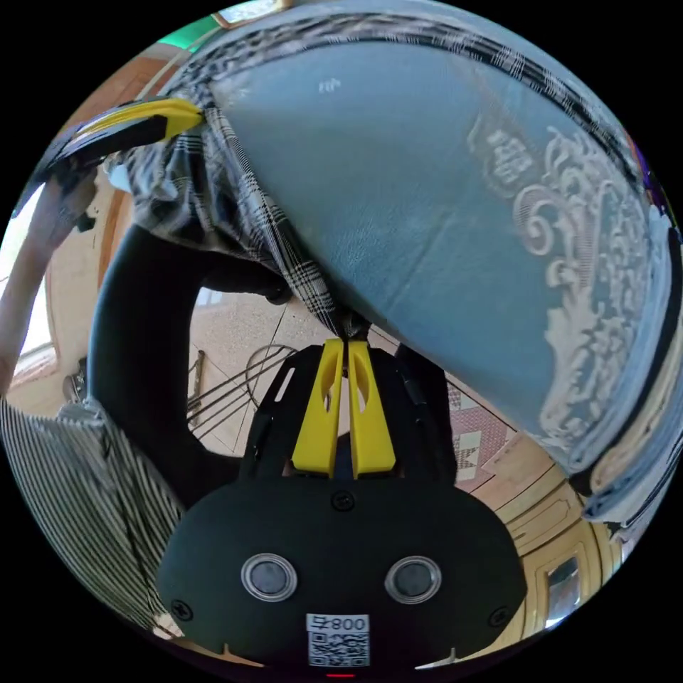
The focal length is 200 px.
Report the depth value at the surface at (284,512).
4.0 cm.
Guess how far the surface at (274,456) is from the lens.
6.0 cm.
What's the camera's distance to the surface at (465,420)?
61.4 cm.
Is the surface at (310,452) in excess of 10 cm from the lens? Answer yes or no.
No.
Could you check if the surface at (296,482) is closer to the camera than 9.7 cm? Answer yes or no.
Yes.
